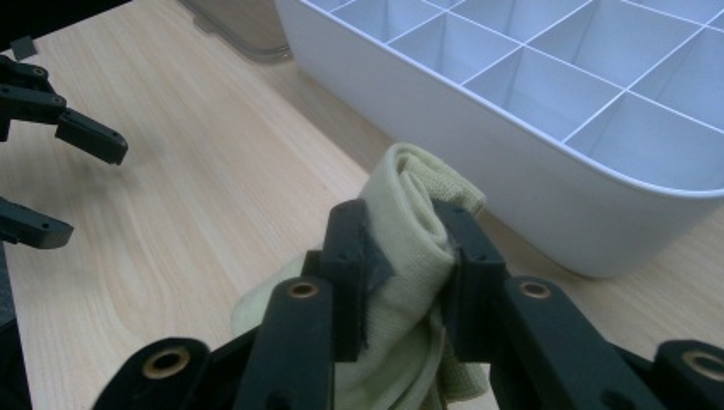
Depth reading at the spot at [497, 226], in metres? Use a full sentence.
In this image, the depth of the spot at [497, 226] is roughly 0.215 m.
Length of the straight line joining the spot at [163, 308] and the spot at [477, 50], in metres? Use a full sentence.
The spot at [163, 308] and the spot at [477, 50] are 0.249 m apart.
Say the depth of the spot at [152, 176]. (in metres) Use a full sentence.
From where the picture was taken, the spot at [152, 176] is about 0.265 m away.
Estimate the distance between the camera and the spot at [639, 99]. (in metres) Use a full sentence.
The spot at [639, 99] sits 0.179 m from the camera.
Let me know the depth of the spot at [518, 187]. (in metres) Use a full sentence.
The spot at [518, 187] lies at roughly 0.177 m from the camera.
The spot at [525, 222] from the spot at [497, 226], distance, in metres? Use a full sentence.
Measured in 3D, the distance from the spot at [525, 222] to the spot at [497, 226] is 0.023 m.
How far is the spot at [477, 50] from where the picture was taken, in metres? Use a full sentence.
Along the camera's viewing axis, the spot at [477, 50] is 0.243 m out.
